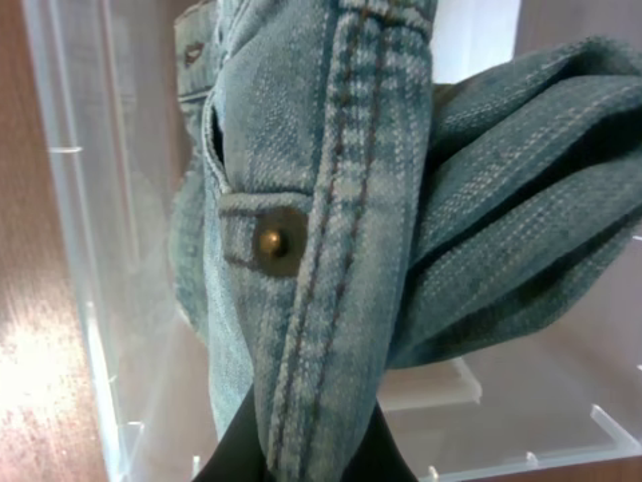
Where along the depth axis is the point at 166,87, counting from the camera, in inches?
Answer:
About 9.5 in.
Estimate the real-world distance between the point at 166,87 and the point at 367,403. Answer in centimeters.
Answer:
About 22.7 cm.
